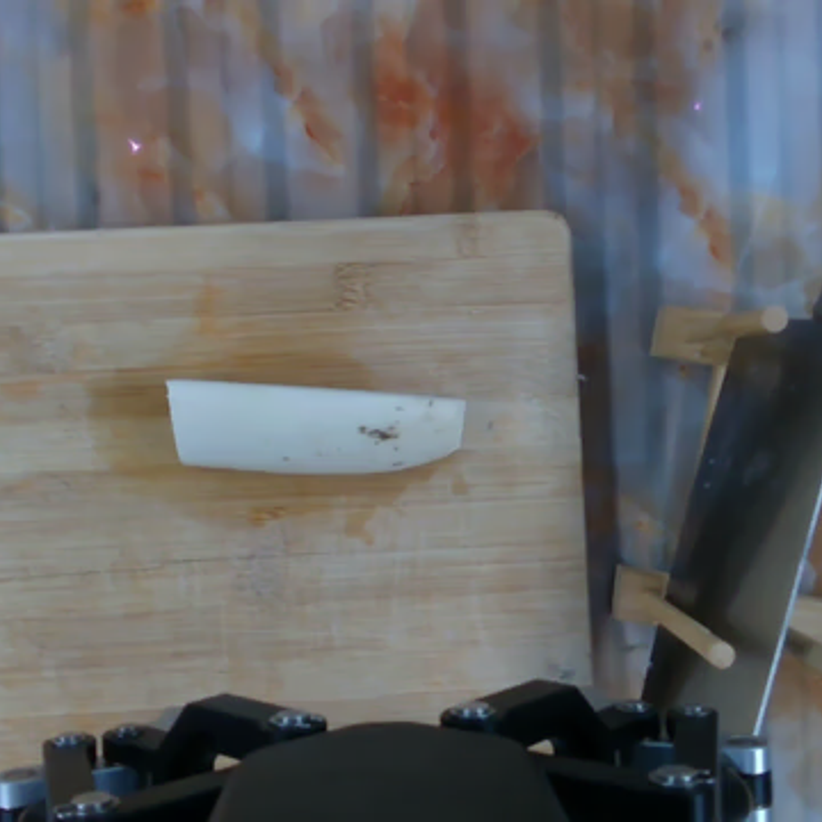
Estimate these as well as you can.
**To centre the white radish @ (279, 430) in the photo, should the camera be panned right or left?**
Left.

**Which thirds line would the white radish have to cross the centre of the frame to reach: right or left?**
Right.

